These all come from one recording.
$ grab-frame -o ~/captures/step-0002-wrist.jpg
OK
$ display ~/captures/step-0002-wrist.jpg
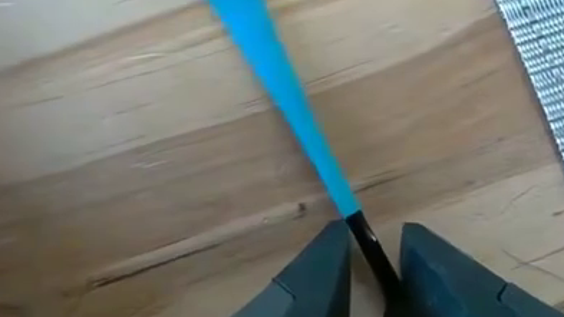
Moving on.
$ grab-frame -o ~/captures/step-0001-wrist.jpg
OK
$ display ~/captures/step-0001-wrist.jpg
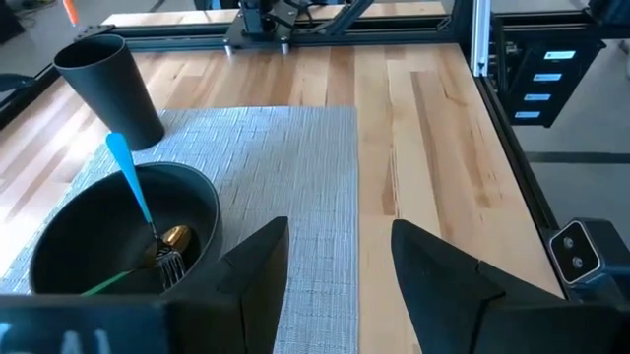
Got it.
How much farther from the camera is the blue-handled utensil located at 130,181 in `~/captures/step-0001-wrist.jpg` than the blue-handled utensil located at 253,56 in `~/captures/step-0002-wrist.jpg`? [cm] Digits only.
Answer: 18.1
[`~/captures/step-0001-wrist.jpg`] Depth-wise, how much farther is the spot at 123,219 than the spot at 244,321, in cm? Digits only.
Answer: 25.6
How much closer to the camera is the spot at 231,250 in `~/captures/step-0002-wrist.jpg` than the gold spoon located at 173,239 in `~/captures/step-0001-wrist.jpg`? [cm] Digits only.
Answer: 19.2
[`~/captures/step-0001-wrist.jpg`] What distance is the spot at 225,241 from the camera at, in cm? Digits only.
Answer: 33.6
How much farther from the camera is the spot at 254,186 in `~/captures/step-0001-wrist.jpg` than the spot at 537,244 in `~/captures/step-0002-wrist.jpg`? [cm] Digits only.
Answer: 27.5
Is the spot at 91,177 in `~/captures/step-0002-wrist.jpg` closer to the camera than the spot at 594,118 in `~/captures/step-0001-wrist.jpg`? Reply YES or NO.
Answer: YES
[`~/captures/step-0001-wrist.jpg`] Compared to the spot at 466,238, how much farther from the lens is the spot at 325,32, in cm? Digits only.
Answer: 26.6
